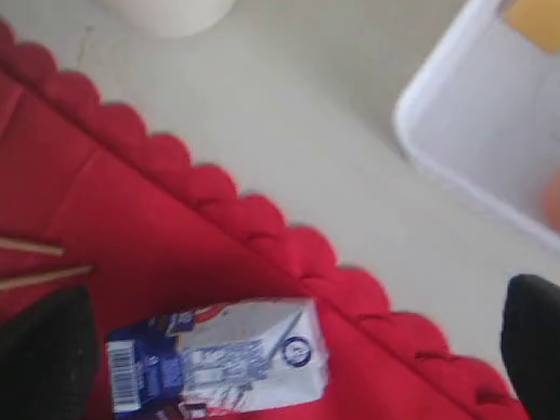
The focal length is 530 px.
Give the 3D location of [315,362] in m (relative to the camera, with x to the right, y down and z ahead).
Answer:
(0.016, 0.069, 0.251)

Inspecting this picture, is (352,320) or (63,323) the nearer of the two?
(63,323)

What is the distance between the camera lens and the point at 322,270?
11.82 inches

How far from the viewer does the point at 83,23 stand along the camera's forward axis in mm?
334

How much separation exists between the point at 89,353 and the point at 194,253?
21.4 centimetres

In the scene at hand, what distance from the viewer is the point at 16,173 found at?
327 mm

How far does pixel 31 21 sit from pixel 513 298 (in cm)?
34.2

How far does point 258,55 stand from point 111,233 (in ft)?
0.447

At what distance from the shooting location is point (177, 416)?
0.269 m

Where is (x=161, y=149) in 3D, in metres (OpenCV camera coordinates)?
(-0.071, -0.036, 0.319)

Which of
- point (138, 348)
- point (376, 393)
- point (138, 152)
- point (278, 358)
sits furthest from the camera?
point (138, 152)

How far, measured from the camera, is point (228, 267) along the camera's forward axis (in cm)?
30.4

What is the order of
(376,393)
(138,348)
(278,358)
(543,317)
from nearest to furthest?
1. (543,317)
2. (138,348)
3. (278,358)
4. (376,393)

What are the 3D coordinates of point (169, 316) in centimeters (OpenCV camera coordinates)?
(-5.5, 5.3, 27.6)

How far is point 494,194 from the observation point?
0.290 m

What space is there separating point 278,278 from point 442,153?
0.115m

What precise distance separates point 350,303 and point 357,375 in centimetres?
3.7

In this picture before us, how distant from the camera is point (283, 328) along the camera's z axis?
0.832ft

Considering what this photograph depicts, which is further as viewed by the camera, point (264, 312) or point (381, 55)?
point (381, 55)

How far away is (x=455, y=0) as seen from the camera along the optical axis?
30.0 cm

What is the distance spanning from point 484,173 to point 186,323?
177mm

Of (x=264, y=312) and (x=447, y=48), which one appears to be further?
(x=264, y=312)

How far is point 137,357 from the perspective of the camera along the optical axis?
11.5 cm
